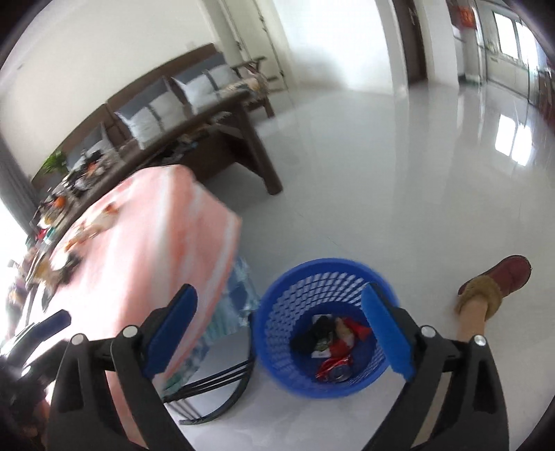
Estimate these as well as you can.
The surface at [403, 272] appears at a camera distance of 20.8 inches.
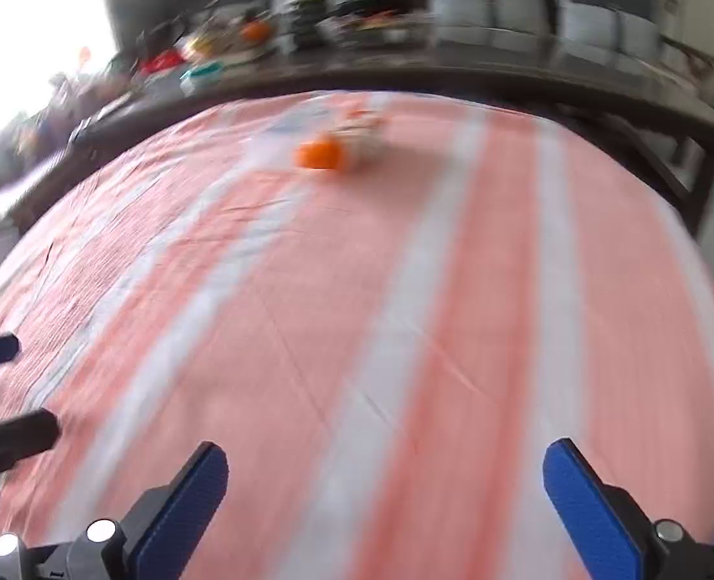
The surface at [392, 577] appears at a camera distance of 4.4 inches.
